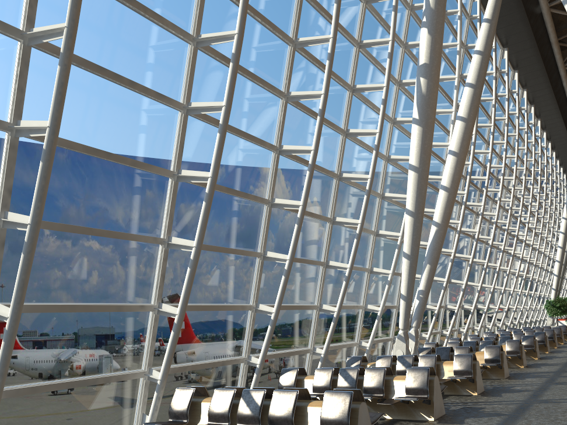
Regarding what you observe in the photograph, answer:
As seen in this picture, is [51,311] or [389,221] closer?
[51,311]

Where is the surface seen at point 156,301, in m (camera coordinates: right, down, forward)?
(-2.13, 1.48, 8.52)

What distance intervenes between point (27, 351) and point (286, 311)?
6142mm

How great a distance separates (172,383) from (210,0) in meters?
6.67

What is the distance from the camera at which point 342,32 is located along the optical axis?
12817 millimetres

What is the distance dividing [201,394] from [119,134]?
4.21m

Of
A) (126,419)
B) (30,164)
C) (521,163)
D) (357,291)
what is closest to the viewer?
(30,164)

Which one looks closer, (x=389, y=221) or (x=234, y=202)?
(x=234, y=202)

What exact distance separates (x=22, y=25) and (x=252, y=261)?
5.80m

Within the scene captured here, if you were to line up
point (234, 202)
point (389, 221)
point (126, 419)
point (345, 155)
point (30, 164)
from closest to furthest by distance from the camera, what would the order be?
point (30, 164) < point (126, 419) < point (234, 202) < point (345, 155) < point (389, 221)

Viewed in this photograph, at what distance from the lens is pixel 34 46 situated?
668 cm

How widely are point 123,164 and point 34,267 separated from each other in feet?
6.59

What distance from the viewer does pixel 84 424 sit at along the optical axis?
752 cm

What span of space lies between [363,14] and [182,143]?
7093mm

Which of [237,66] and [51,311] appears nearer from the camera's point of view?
[51,311]

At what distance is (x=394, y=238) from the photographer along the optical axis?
1493 centimetres

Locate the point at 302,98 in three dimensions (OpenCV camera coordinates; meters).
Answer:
(0.39, -2.30, 10.81)

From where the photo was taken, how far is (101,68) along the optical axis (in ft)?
24.3

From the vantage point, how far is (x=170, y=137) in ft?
28.2

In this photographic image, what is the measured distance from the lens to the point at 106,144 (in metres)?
7.61

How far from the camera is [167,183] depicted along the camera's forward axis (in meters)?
8.60

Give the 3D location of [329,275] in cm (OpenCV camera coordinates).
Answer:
(121, 165, 1335)

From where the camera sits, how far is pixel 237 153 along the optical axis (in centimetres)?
1000
